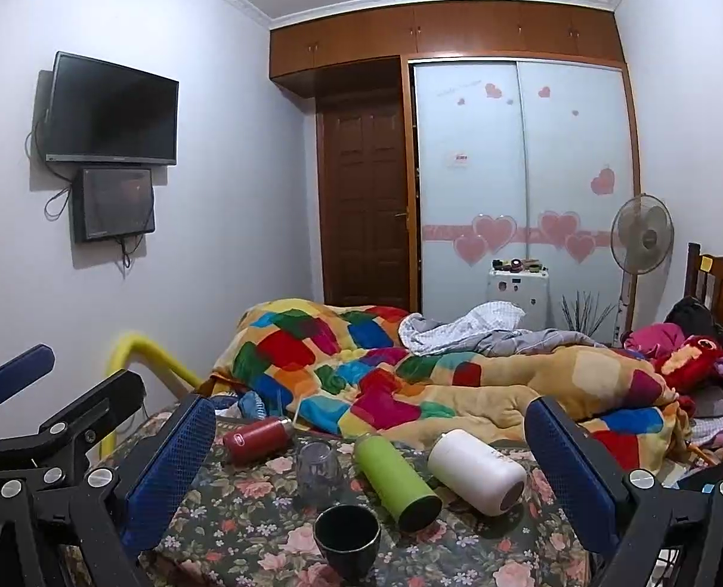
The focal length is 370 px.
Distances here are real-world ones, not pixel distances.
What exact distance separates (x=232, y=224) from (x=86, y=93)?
4.133 feet

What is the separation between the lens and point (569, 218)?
6.607 ft

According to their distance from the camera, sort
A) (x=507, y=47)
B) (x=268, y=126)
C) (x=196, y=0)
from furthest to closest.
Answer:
(x=268, y=126) > (x=507, y=47) > (x=196, y=0)

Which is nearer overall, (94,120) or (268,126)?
(94,120)

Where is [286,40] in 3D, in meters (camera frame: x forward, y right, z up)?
(2.254, -0.571, 1.893)

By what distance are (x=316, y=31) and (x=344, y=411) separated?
8.431 feet

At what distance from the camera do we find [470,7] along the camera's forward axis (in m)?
1.835

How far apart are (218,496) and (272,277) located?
7.269ft

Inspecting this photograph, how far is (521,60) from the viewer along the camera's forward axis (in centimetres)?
185.4

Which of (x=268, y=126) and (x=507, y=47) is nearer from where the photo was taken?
(x=507, y=47)

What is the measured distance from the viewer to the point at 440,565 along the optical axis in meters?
0.351

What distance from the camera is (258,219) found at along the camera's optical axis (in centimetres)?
240.7

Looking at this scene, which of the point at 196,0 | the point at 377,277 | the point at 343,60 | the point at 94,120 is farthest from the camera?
the point at 377,277

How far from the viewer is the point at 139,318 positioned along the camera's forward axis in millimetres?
1438

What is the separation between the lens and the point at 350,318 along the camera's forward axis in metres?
1.374

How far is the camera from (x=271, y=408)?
887 millimetres

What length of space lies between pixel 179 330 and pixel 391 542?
63.73 inches

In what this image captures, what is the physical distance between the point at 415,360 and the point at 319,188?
2.353m

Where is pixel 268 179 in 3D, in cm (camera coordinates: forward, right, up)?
(250.8, -66.7, 81.5)

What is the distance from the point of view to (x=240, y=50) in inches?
77.62

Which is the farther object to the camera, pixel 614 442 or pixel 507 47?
pixel 507 47

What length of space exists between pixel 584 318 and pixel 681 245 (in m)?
0.861

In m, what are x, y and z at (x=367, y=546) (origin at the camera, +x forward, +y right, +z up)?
(0.312, 0.006, -0.257)
